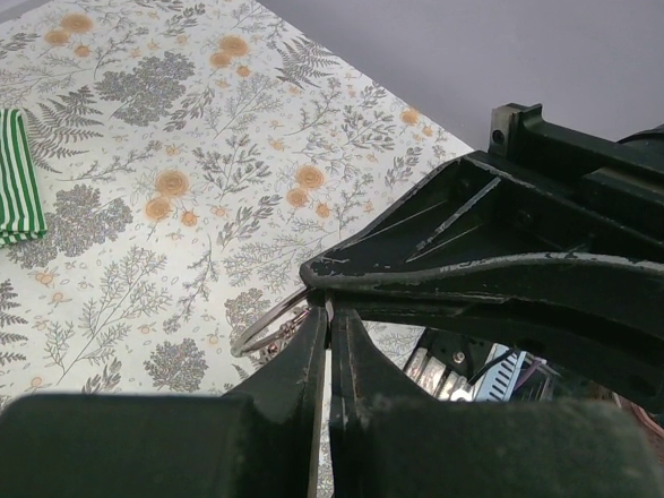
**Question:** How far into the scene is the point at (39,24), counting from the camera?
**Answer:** around 0.624 m

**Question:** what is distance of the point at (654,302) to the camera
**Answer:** around 0.112 m

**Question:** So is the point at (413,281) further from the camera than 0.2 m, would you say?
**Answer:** no

